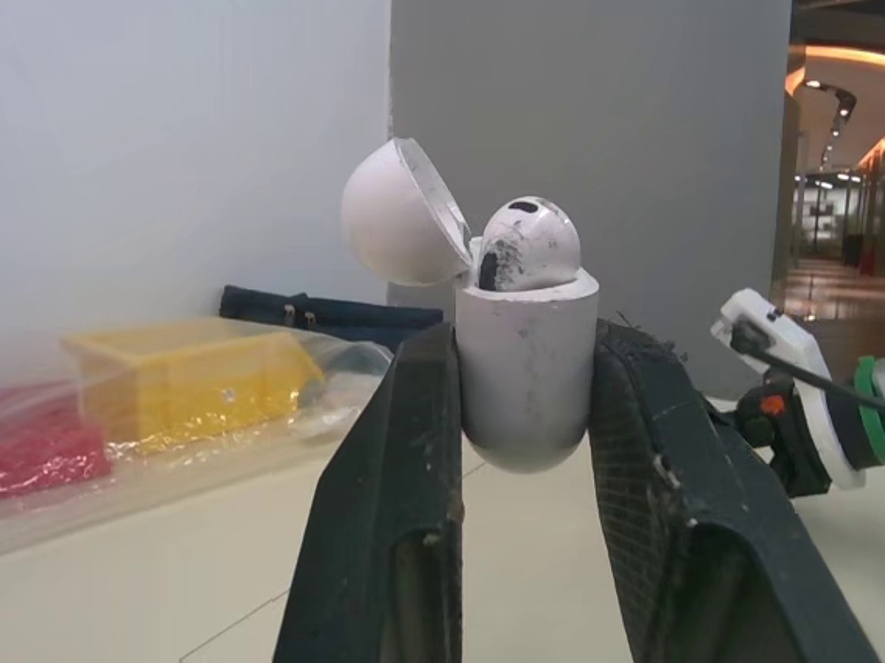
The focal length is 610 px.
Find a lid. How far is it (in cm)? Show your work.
Location: (406, 234)
Edge pixels: (367, 157), (434, 282)
Size in pixels = √((434 − 367)² + (282 − 157)²) = 142 px
Actual size ≈ 2.1 cm
Distance from the camera = focal length × actual size ÷ size in pixels = 610 × 2.1 ÷ 142 = 9.0 cm
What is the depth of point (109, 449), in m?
0.371
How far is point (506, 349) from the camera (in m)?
0.080
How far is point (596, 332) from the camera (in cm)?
8.7
